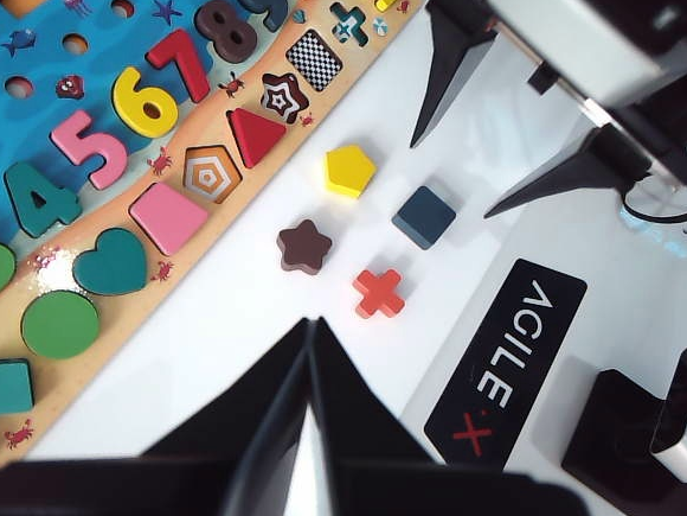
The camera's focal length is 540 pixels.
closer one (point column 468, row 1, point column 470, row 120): Point column 468, row 1
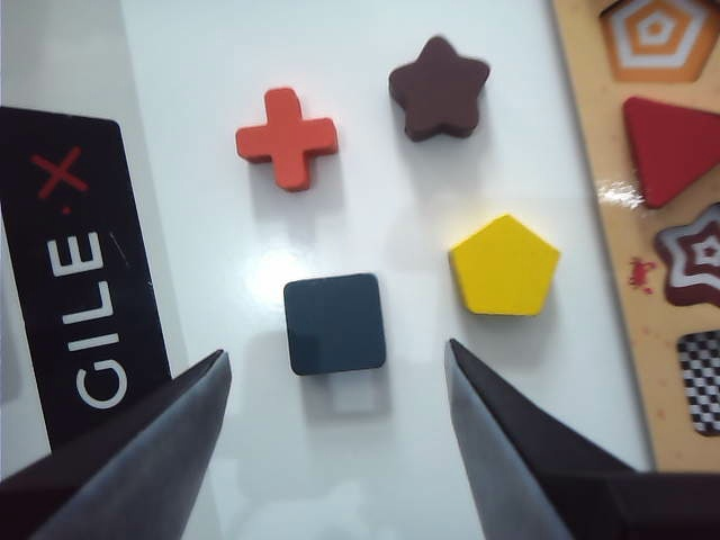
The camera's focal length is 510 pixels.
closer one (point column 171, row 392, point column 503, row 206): Point column 171, row 392
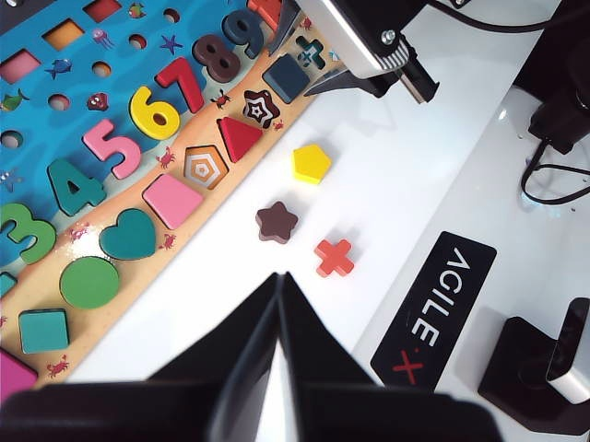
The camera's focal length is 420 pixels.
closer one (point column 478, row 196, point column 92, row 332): Point column 92, row 332
